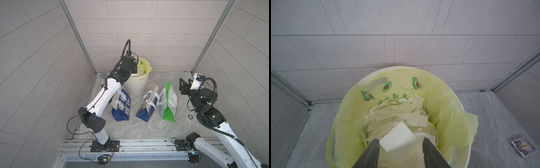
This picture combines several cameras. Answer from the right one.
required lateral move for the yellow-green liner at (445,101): Right.
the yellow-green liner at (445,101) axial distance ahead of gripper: 12.7 cm.
